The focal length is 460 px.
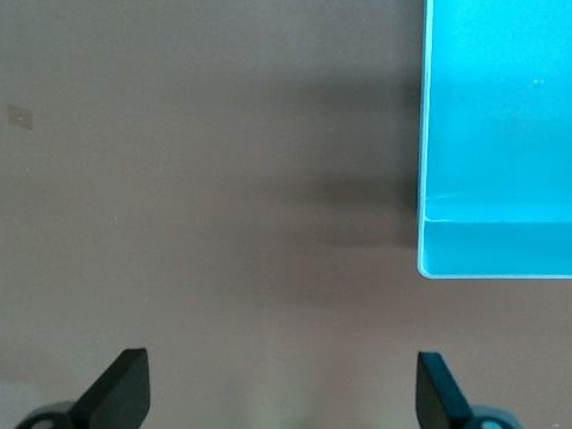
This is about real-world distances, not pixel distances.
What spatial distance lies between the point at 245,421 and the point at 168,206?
1.115 feet

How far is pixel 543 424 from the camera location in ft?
1.92

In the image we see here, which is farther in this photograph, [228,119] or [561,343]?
[561,343]

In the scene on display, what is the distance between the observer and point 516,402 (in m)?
0.58

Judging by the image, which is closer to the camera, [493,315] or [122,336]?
[493,315]

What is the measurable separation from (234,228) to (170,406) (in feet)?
1.03

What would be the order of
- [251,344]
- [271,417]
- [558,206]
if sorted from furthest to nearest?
[271,417], [251,344], [558,206]

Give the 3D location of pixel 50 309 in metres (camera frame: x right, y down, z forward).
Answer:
(-0.317, 0.128, 0.637)

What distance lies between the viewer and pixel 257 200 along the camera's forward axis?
520mm

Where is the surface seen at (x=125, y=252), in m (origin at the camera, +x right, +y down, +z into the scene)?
(-0.198, 0.046, 0.578)

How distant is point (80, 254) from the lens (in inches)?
23.27

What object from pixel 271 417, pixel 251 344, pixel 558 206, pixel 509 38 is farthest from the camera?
pixel 271 417

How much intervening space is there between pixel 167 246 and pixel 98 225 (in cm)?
8.8

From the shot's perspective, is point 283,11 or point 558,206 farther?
point 558,206

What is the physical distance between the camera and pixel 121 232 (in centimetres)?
56.8

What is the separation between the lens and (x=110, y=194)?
21.59 inches

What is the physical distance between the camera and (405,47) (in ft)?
1.40

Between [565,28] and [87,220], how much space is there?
1.827 ft

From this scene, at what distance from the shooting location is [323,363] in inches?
23.63

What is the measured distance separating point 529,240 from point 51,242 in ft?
1.83

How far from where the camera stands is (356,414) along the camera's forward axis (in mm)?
628

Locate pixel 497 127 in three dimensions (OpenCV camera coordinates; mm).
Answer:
(214, -88, 443)

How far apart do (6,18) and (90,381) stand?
488mm
